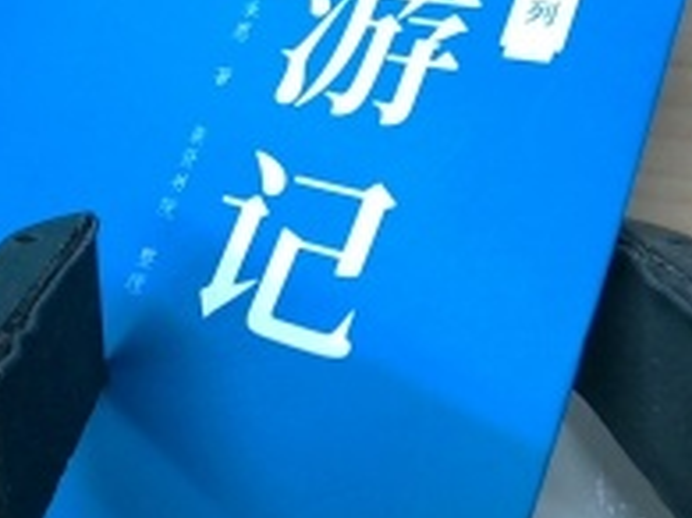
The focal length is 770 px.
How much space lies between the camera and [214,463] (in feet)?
0.298

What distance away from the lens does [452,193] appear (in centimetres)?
9.0

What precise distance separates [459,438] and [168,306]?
1.51 inches

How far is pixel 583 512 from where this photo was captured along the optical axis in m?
0.106

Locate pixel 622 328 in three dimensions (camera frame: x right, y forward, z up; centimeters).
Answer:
(3.0, 8.7, -0.7)

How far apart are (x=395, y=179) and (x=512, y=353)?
0.024m

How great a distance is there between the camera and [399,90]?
0.096 meters

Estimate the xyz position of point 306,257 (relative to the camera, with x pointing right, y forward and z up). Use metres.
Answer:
(-0.005, 0.093, 0.000)

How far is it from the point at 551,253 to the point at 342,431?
3.0 centimetres

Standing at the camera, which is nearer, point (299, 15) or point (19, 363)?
point (19, 363)

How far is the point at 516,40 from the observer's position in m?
0.093

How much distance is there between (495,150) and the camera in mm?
90

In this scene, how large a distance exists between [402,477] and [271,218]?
3.4 cm

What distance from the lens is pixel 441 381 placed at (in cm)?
8.6

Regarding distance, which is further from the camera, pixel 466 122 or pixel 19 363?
pixel 466 122

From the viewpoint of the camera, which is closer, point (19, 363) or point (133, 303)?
point (19, 363)

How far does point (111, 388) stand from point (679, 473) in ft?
0.209

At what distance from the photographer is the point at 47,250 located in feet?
0.271

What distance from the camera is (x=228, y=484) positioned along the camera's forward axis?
0.090 metres

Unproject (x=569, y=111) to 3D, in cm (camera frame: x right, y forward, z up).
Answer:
(2.5, 8.9, 1.7)

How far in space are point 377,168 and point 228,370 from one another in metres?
0.030
